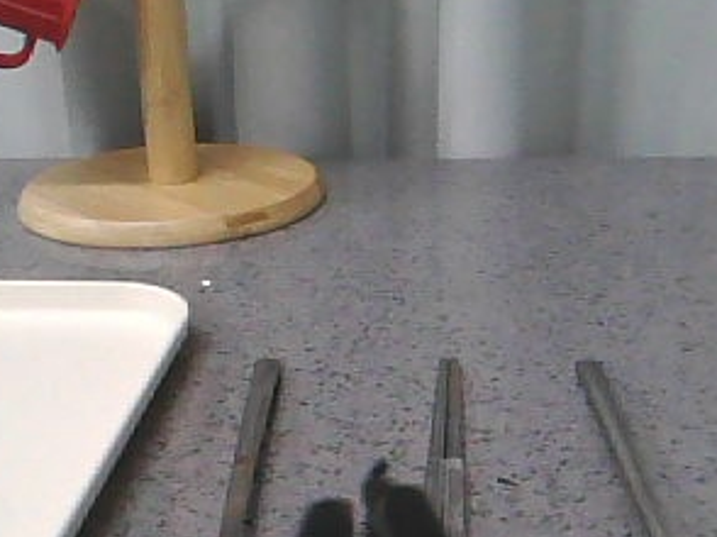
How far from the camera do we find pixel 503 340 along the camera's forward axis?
0.436 metres

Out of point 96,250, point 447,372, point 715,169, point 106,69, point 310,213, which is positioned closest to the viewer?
point 447,372

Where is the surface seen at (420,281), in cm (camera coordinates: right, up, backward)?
(2.6, -0.5, -49.2)

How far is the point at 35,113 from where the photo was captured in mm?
692

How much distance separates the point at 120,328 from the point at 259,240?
114 millimetres

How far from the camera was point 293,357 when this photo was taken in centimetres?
42.5

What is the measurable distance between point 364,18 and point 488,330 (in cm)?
27.7

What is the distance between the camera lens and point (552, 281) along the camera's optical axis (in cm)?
49.0

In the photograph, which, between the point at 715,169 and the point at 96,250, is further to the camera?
the point at 715,169

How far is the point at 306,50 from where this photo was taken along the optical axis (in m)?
0.659

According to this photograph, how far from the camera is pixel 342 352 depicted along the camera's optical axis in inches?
16.80

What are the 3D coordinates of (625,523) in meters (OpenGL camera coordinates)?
(0.071, -0.068, -0.322)

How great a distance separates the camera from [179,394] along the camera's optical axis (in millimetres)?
400

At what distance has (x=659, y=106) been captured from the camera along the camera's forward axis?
66.2cm

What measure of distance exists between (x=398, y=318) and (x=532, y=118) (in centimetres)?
24.6

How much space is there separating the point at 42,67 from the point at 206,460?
38.8 centimetres

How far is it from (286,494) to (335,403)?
0.185 ft

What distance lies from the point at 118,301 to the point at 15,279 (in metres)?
0.074

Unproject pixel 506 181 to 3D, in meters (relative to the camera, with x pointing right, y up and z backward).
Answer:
(0.077, 0.045, -0.625)

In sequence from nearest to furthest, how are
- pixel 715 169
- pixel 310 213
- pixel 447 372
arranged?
pixel 447 372 → pixel 310 213 → pixel 715 169

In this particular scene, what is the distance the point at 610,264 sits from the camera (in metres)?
0.507

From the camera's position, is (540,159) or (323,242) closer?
(323,242)

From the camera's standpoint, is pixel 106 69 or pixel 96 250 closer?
pixel 96 250
